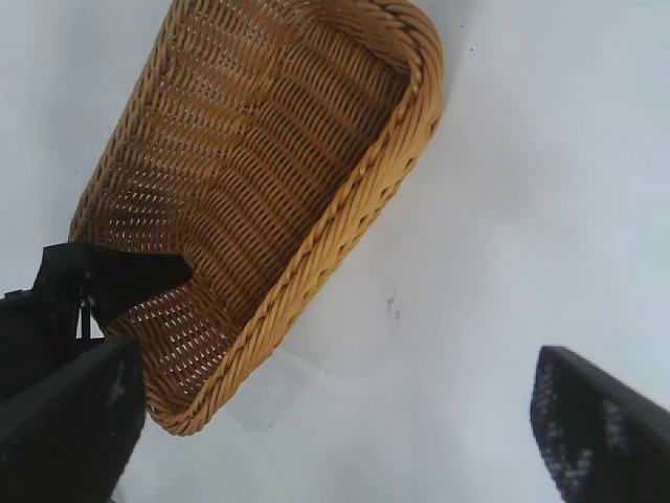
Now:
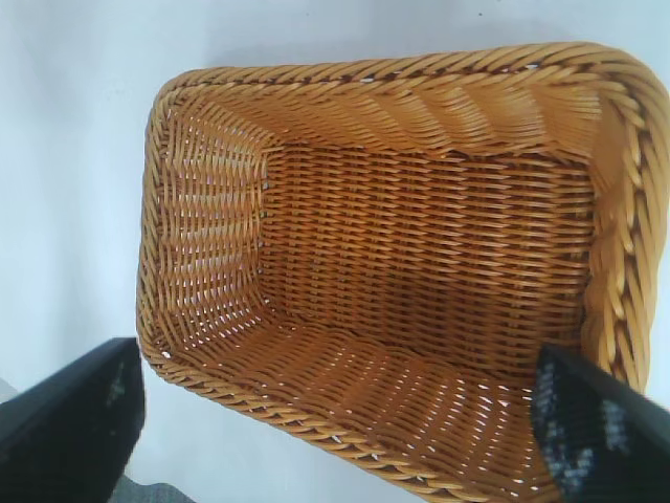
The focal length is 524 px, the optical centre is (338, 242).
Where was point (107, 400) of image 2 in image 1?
on the gripper
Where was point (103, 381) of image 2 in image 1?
on the gripper
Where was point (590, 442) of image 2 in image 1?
on the gripper
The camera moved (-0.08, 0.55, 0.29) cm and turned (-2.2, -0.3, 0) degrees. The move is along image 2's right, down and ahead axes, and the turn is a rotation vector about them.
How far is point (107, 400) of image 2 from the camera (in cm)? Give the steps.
Same point in image 1: it moves with the camera, so can't triangulate
Estimated depth ≈ 10.1 cm
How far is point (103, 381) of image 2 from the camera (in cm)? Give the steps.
Same point in image 1: it moves with the camera, so can't triangulate
Estimated depth ≈ 9.9 cm
